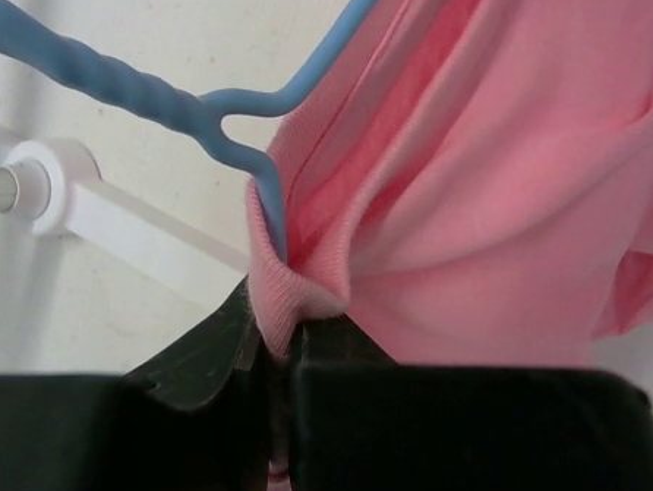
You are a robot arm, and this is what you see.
Looking through the camera, the spot at pixel (264, 244) is about 10.0 centimeters away.
In this image, the spot at pixel (68, 8) is behind the spot at pixel (532, 254) by roughly 17.1 centimeters.
The z-distance from the camera to the spot at pixel (385, 93) is 12.6 centimeters.
Of the spot at pixel (199, 57) and the spot at pixel (596, 6), the lower depth value goes to the spot at pixel (596, 6).
From where the picture was taken, the spot at pixel (396, 241) is about 13.6 centimeters away.
From the spot at pixel (264, 244) to the spot at pixel (596, 6) it is 11.1 centimeters.
Taking depth into account, the spot at pixel (199, 57) and the spot at pixel (532, 254) are 21.1 centimeters apart.
